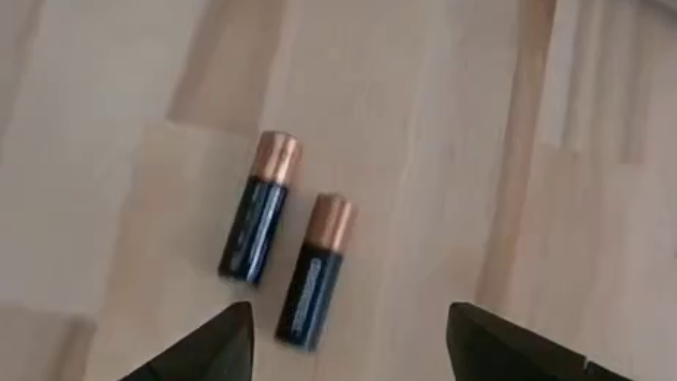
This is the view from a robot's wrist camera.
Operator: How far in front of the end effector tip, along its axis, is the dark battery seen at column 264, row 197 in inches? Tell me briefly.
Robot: The dark battery seen at column 264, row 197: 2.0 inches.
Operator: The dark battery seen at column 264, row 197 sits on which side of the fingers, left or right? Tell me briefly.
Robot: Left!
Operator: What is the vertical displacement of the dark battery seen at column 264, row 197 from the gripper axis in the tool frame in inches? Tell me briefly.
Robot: Target offset 0.6 inches up.
